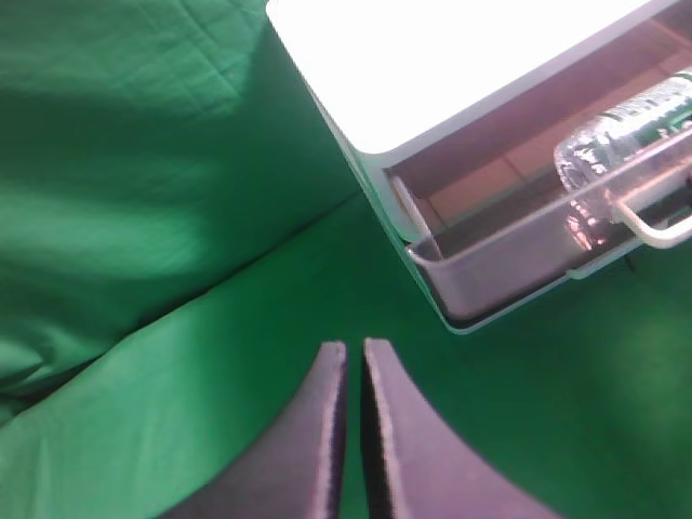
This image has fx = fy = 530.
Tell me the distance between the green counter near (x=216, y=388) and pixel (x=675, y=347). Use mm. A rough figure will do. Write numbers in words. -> Four hundred eighty millimetres
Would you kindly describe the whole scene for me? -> A green surface fills the lower part of the view, with loosely draped green fabric behind it at the upper left. At the upper right is a white-topped unit whose clear drawer is pulled open, with a bottle lying inside. Two dark gripper fingers reach in from the bottom edge.
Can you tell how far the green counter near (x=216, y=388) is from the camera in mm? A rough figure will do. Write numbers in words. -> Six hundred thirty-one millimetres
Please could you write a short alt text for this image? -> Gripper fingers near an open clear drawer with a bottle inside, against a green backdrop.
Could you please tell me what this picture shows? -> A gripper's two dark fingers point toward a white box with an open, see-through drawer holding a clear plastic bottle, on a green surface.
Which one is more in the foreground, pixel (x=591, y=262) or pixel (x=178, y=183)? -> Pixel (x=591, y=262)
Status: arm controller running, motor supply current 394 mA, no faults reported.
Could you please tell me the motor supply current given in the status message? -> 394 mA
